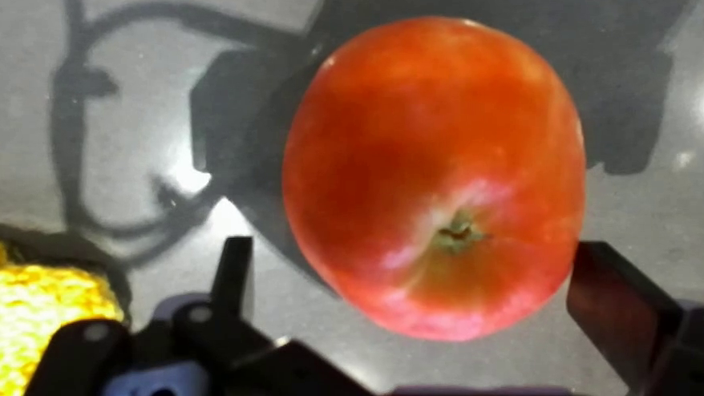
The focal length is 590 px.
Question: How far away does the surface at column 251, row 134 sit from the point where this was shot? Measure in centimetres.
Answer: 20.4 cm

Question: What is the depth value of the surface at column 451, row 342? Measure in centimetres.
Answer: 23.7 cm

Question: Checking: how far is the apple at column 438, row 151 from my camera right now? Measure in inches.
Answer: 5.0 in

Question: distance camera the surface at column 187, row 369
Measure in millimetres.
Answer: 106 mm

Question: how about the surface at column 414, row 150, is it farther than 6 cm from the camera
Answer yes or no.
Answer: Yes

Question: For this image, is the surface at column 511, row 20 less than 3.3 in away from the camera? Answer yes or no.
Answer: No

